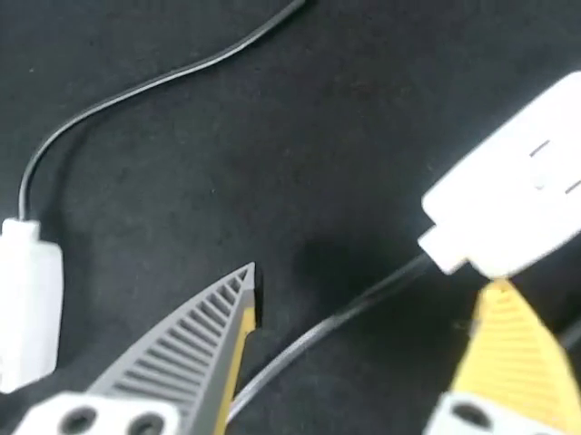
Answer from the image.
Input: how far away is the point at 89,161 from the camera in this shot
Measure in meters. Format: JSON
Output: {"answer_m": 0.143}
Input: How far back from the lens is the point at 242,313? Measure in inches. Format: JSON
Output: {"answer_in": 4.2}
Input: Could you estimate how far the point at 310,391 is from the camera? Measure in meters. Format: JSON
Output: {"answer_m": 0.130}
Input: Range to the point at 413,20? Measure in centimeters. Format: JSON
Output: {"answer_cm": 12.0}
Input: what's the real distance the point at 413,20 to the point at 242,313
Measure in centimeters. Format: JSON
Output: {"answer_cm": 9.6}
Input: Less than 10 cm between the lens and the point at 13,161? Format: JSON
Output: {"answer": false}
